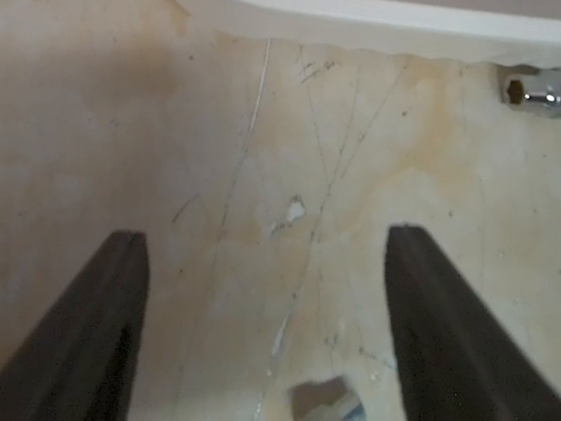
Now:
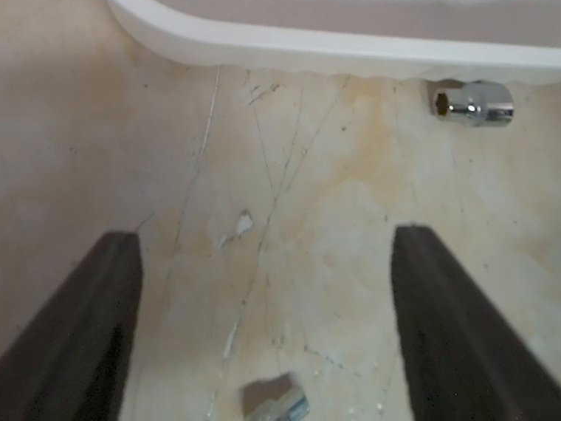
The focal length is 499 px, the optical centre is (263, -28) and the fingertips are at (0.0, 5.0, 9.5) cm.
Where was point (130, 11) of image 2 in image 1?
out of view
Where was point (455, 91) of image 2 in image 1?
[530, 78]
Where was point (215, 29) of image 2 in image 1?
out of view
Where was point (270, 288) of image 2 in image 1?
[323, 282]
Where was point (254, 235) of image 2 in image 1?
[306, 224]
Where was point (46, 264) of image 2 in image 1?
[78, 247]
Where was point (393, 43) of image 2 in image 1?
[463, 18]
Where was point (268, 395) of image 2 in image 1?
[321, 399]
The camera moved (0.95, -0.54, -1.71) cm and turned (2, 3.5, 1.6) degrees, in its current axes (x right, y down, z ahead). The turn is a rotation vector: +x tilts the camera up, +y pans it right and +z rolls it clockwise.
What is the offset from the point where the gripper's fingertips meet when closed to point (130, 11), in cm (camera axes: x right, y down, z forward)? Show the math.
Same point in image 1: out of view, so can't triangulate
Estimated depth ≈ 12.8 cm
Right of the camera = (x - centre x) * depth / focal length = (130 - 263) * 12.8 / 499 = -3.4 cm
Down from the camera = (y - centre y) * depth / focal length = (11 - (-28)) * 12.8 / 499 = 1.0 cm
Offset = (right, down, depth) - fingertips = (-3.4, 1.0, 12.8) - (0.0, 5.0, 9.5) = (-3.4, -4.0, 3.3) cm
Between the fingers? no
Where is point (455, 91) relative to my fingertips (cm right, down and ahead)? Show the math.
Same point in image 1: (530, 78)
Lens distortion: small
Without the rotation = (530, 78) rotated by (-2, -3.5, -1.6) degrees = (497, 86)
Parallax in x = 497 - 455 = 42 px
Pixels from centre = 497 - 263 = 234 px
Depth = (focal length * move right - pixels from centre * move ahead) / parallax = (499 * 0.95 - 234 * (-1.71)) / 42 = (474.05 - (-400.14)) / 42 = 874.19 / 42 = 20.8 cm
Right of the camera ≈ 8.0 cm
Down from the camera ≈ 4.6 cm
Offset = (right, down, depth) - fingertips = (8.0, 4.6, 20.8) - (0.0, 5.0, 9.5) = (8.0, -0.4, 11.3) cm
Between the fingers? no
